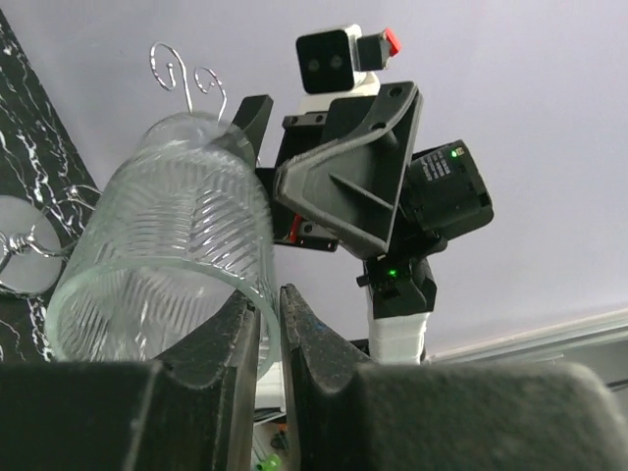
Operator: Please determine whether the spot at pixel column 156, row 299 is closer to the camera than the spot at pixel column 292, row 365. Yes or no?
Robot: No
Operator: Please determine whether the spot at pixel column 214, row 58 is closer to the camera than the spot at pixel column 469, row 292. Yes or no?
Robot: Yes
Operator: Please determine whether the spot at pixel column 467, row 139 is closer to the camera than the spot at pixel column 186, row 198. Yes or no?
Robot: No
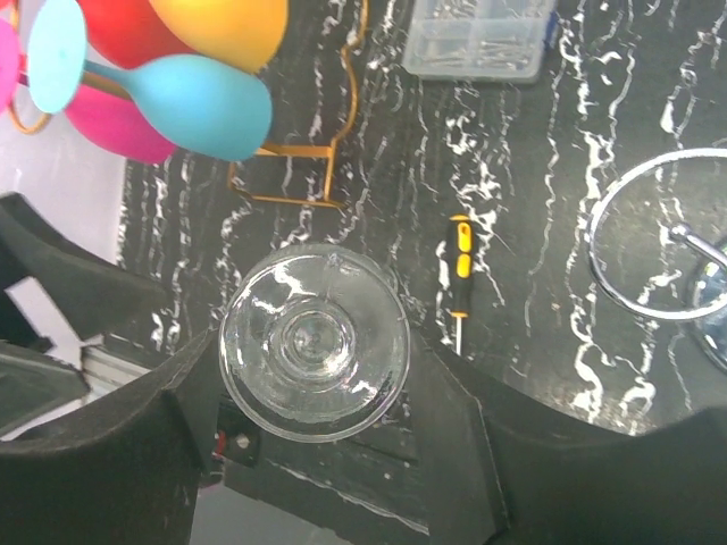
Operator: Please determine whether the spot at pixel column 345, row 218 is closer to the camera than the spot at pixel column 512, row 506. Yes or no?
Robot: No
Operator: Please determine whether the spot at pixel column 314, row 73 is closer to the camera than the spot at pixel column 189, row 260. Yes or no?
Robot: Yes
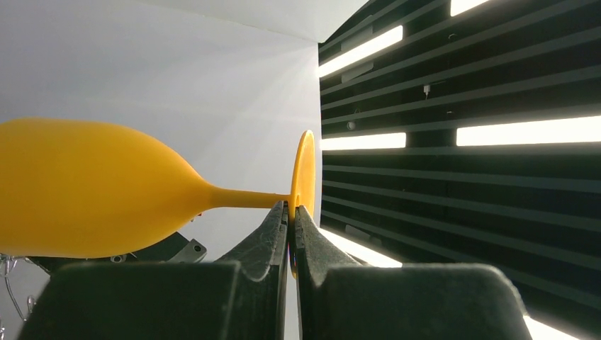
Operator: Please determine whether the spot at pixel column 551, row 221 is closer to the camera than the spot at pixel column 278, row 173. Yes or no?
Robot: No
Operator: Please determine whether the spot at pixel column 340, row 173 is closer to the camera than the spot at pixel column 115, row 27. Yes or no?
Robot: No
